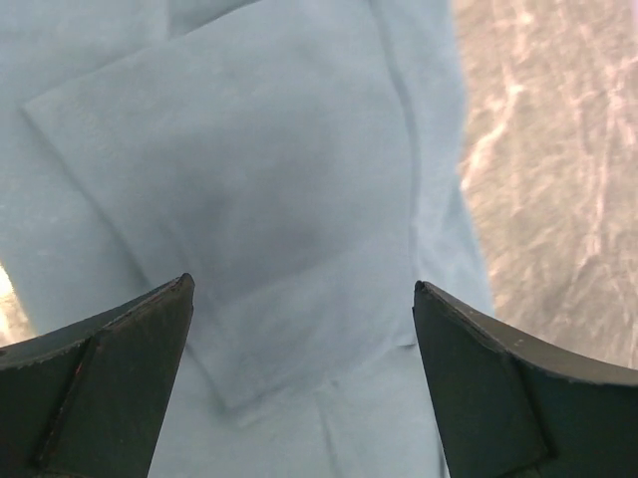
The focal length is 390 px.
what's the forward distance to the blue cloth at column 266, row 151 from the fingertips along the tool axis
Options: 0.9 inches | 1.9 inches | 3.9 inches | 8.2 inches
3.9 inches
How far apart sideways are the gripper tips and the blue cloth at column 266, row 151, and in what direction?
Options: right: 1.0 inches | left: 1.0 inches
left: 1.0 inches
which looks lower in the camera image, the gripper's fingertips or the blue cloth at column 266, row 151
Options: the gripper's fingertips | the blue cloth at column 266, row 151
the gripper's fingertips
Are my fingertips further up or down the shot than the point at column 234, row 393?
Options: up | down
up
